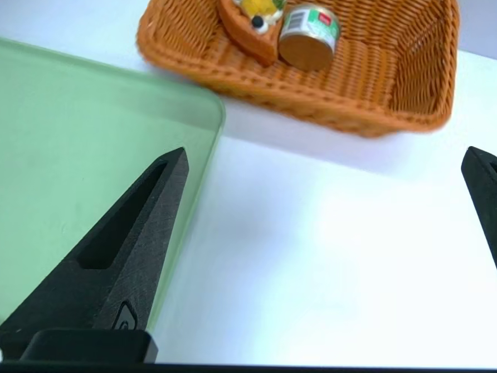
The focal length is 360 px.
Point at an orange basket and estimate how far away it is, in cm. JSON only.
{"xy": [417, 120], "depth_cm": 32.0}
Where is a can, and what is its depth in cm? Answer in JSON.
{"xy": [310, 37], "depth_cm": 37.2}
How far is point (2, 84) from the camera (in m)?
0.381
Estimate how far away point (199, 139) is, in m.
0.384
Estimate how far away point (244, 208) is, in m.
0.361
